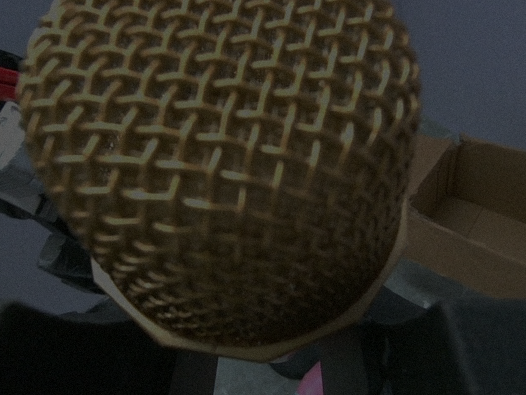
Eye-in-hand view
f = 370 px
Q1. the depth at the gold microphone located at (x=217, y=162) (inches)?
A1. 1.9 in

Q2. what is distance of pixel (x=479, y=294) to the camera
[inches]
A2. 19.3 in

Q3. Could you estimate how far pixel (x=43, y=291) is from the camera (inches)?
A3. 24.7 in

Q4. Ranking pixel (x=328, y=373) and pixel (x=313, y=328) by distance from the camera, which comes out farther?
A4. pixel (x=328, y=373)

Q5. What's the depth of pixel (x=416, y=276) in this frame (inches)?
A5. 21.2 in

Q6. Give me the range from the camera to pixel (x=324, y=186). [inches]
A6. 1.9 in

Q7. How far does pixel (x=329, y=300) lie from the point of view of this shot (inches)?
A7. 2.4 in

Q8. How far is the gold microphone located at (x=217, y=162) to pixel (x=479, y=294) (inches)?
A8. 21.9 in

